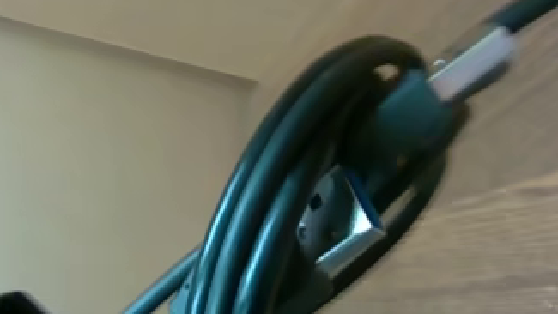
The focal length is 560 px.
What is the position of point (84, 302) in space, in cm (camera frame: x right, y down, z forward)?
(-33.5, 25.2, 93.1)

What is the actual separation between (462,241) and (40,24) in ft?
2.649

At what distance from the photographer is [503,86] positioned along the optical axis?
1.619 ft

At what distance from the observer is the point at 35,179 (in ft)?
3.143

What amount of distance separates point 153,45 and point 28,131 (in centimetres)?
27.7

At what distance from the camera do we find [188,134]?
1098mm

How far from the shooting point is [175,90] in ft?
3.665

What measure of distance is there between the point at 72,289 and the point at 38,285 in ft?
0.188

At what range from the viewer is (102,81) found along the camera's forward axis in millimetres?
1061

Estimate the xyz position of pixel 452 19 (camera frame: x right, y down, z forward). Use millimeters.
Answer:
(171, -137, 576)

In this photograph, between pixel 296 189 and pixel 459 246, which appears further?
pixel 459 246

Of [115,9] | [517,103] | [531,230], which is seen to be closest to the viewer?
[531,230]

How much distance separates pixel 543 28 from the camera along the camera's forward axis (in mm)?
465

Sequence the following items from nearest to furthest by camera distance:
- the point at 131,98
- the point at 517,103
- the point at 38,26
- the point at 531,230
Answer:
the point at 531,230
the point at 517,103
the point at 38,26
the point at 131,98

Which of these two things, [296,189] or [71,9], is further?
[71,9]

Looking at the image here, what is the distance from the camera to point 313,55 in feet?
2.895

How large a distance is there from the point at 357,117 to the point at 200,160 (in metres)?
1.015

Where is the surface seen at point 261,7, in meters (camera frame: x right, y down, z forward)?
(-0.029, -0.235, 0.886)

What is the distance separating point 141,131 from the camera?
3.490ft

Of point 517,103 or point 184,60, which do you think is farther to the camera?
point 184,60

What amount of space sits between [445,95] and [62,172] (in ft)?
3.226

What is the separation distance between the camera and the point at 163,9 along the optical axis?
905 mm

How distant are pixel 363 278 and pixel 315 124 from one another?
1.901 ft
